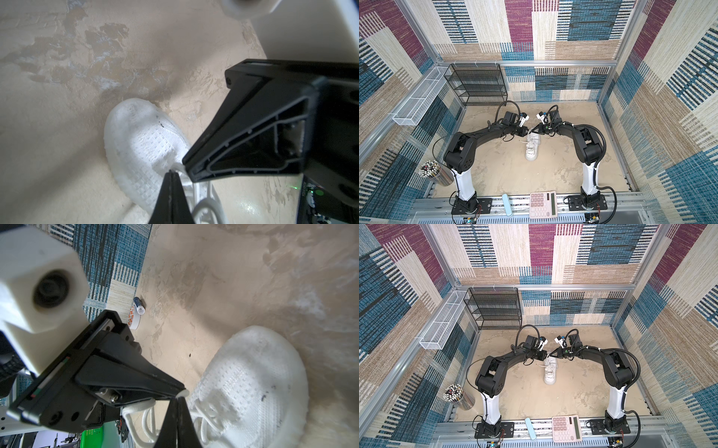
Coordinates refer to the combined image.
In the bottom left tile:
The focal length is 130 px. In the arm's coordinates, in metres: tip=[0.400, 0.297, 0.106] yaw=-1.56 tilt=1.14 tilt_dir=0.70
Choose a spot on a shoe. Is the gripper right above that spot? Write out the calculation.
Shoe: pixel (252, 379)
Going straight down, the gripper lands at: (220, 399)
Offset right in the picture ≈ 0.031 m
Offset up in the picture ≈ 0.017 m
Picture right, in the arm's axes = (cos(yaw), sin(yaw)) = (cos(-1.56), sin(-1.56)) = (0.011, -1.000)
Picture up, in the arm's axes = (-sin(yaw), cos(yaw)) = (1.000, 0.011)
Move = offset right × picture right + offset up × picture up = 0.031 × (0.011, -1.000) + 0.017 × (1.000, 0.011) = (0.017, -0.031) m
Goal = tip + move = (0.400, 0.297) + (0.017, -0.031) = (0.417, 0.266) m
Distance to move = √(0.017² + (-0.031)²) = 0.035 m
Lined up (within 0.02 m)? 0.035 ≥ 0.02, so no
